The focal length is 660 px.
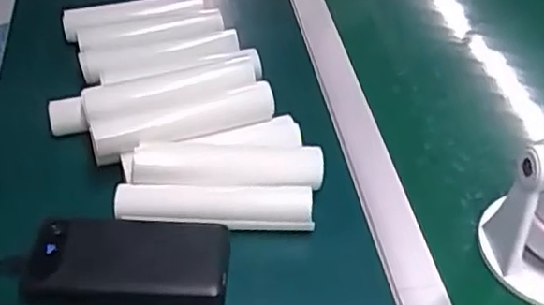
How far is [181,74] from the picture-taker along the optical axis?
59.6 cm

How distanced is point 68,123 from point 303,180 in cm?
23.4

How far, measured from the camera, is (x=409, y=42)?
2.563 feet

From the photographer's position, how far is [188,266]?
527mm

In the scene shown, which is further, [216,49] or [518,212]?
[216,49]

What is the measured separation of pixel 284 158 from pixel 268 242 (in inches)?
2.99

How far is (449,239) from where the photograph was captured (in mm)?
555

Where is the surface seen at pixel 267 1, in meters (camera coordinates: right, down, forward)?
(-0.006, -0.188, 0.822)

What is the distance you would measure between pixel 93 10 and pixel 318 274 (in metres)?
0.388

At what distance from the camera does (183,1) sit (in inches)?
29.33

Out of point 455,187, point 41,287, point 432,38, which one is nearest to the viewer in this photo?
point 41,287

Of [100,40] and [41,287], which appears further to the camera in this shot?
[100,40]

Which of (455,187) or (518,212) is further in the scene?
(455,187)

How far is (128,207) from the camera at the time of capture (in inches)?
20.87

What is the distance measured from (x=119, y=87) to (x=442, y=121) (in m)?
0.318

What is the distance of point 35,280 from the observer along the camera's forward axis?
0.484 m

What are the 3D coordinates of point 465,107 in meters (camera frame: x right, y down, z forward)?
(0.198, -0.046, 0.686)

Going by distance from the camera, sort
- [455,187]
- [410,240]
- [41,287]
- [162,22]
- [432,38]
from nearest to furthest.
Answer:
[41,287], [455,187], [162,22], [432,38], [410,240]

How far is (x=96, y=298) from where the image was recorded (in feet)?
1.584

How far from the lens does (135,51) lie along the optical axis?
2.198ft

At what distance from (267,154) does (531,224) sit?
216 millimetres

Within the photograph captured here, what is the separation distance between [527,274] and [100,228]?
0.340 meters

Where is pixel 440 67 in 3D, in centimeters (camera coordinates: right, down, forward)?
(18.6, -9.3, 73.8)
